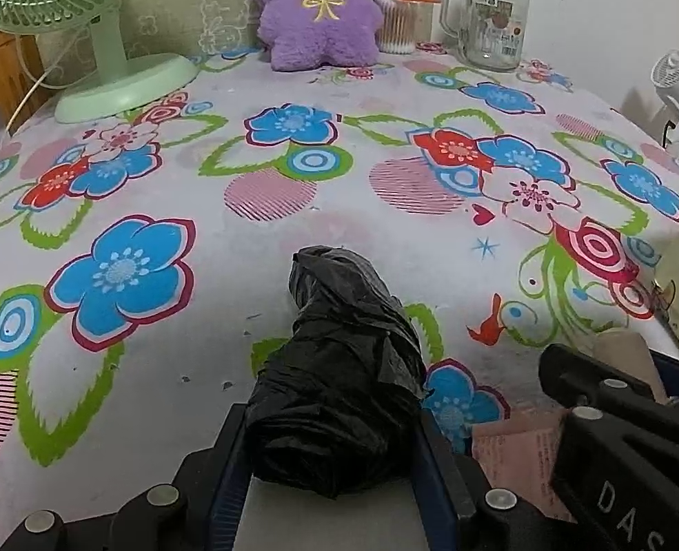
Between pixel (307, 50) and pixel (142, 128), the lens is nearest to pixel (142, 128).
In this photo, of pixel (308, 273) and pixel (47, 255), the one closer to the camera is pixel (308, 273).
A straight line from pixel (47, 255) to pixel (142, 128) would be 17 centimeters long.
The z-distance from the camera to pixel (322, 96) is 36 centimeters.
